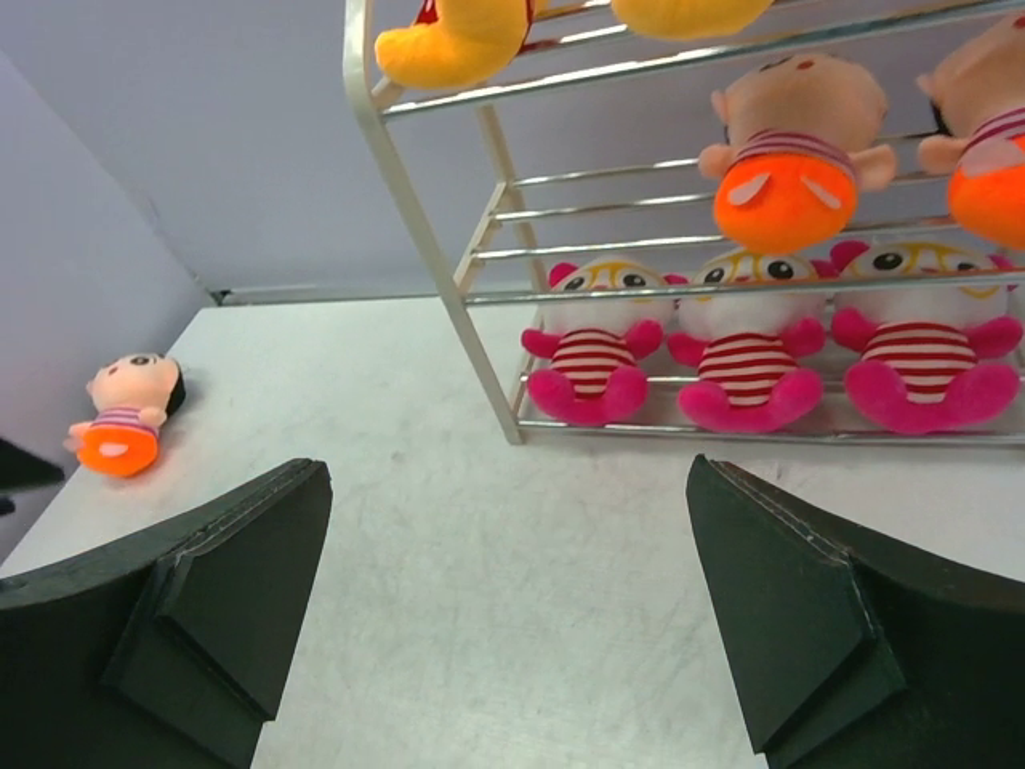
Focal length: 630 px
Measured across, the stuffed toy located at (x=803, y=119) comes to 112 mm.
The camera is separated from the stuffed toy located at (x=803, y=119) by 413 mm.
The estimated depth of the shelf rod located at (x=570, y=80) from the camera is 352 mm.
